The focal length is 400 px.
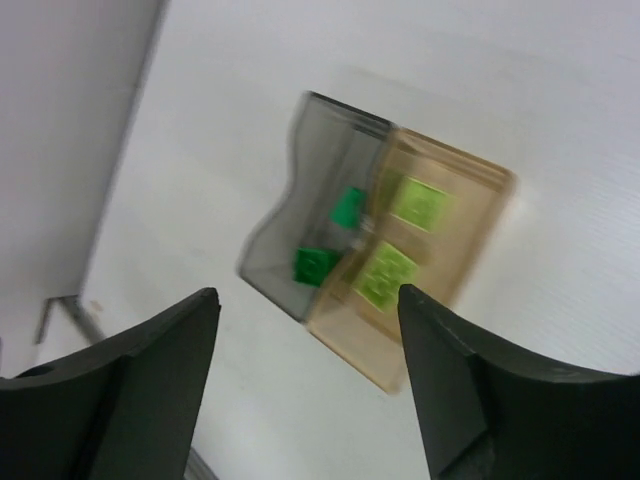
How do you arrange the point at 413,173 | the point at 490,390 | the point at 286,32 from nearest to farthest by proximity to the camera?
the point at 490,390, the point at 413,173, the point at 286,32

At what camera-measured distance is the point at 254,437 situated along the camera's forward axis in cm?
41.3

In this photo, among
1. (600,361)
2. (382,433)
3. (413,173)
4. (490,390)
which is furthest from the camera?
(382,433)

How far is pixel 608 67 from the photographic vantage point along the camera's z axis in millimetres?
245

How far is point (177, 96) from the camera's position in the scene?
1.548ft

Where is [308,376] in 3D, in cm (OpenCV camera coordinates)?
(-1.3, 12.6, 37.4)

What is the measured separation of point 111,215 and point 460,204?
47.6cm

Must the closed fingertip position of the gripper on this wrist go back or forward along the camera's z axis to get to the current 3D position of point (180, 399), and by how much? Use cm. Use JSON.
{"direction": "back", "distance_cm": 4.0}

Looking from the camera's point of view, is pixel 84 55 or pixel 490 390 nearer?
pixel 490 390

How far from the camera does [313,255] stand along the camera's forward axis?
34.0 cm

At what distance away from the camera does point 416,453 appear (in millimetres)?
317

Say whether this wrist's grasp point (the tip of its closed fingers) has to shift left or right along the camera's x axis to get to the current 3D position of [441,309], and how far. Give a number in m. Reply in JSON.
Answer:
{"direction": "right", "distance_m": 0.039}

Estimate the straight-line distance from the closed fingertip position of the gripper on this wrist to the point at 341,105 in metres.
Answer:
0.17

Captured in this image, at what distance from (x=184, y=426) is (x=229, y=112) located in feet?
1.22

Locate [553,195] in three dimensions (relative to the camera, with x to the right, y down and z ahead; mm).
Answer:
(155, -32, 263)

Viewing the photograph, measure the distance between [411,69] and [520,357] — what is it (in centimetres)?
28.8

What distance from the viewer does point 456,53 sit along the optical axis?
29.5cm

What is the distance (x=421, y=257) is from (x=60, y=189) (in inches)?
21.66

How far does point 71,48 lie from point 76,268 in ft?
1.13

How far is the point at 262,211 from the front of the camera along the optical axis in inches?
15.81

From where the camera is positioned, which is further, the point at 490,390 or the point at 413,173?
the point at 413,173

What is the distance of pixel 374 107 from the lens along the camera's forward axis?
0.33m

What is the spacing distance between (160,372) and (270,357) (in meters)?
0.31

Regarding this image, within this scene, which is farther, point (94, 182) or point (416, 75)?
point (94, 182)

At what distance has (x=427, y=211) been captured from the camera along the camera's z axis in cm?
28.5

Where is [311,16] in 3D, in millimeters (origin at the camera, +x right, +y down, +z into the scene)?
(-10, -211, 366)

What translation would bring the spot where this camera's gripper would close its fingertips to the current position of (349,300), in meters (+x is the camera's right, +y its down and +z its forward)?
(0.029, 0.031, 0.197)
